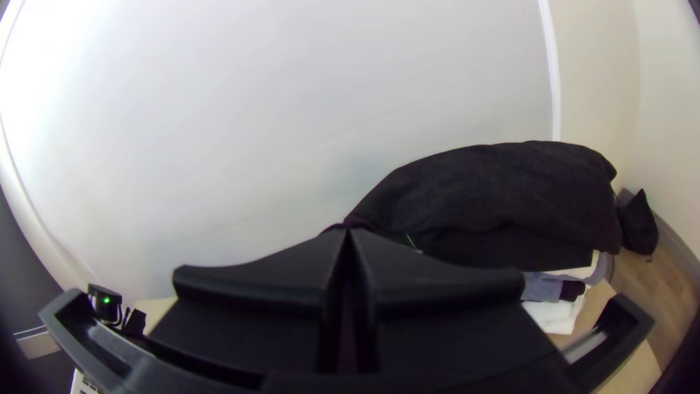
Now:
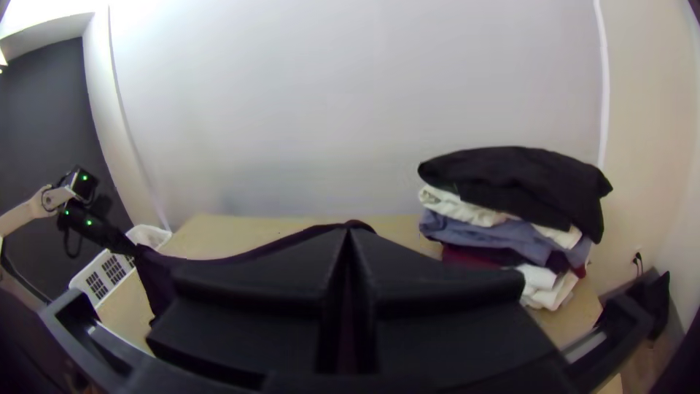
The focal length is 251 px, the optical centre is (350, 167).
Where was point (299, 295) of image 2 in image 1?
on the gripper
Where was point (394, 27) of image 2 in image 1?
[269, 21]
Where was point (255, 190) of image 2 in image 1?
[176, 264]
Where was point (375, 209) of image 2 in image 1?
hidden
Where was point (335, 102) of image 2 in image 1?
[220, 142]
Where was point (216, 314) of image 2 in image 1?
on the gripper
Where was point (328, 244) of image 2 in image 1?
on the gripper
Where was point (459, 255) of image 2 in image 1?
hidden
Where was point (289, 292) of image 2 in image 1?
on the gripper
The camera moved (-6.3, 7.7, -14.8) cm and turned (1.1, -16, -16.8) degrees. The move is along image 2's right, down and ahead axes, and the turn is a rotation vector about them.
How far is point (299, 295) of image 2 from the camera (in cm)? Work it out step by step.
Same point in image 1: it moves with the camera, so can't triangulate
Depth ≈ 3.7 cm
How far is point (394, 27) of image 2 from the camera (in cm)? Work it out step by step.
Same point in image 1: (269, 21)
Lens distortion: too large to triangulate
Depth ≈ 53.0 cm
